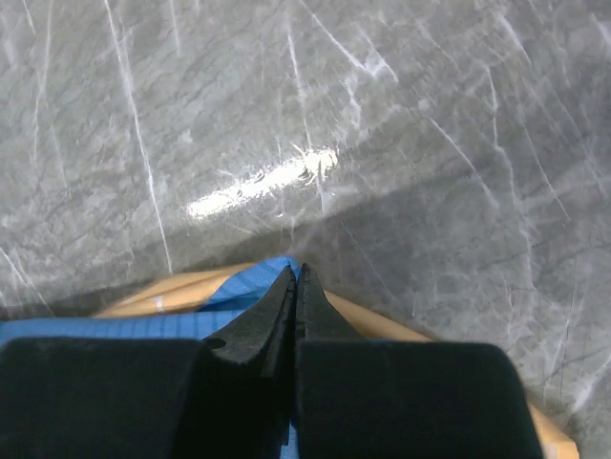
The depth at the spot at pixel (40, 86) is 25.4 cm.
The spot at pixel (43, 319) appears at a camera distance of 29.4 cm.
Relative to the camera, the spot at pixel (69, 440) sits at a depth of 2.9 cm.
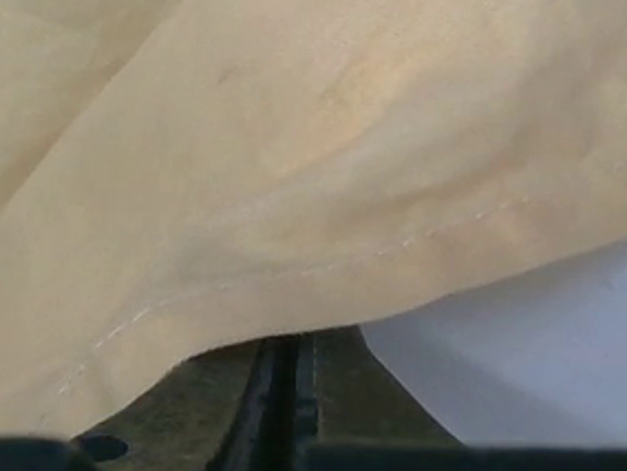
The depth at the spot at pixel (122, 166) is 18.3 cm.
The spot at pixel (73, 246) appears at a camera distance of 18.2 cm.
Relative to the camera, the spot at pixel (497, 197) sits at a depth of 16.6 cm.
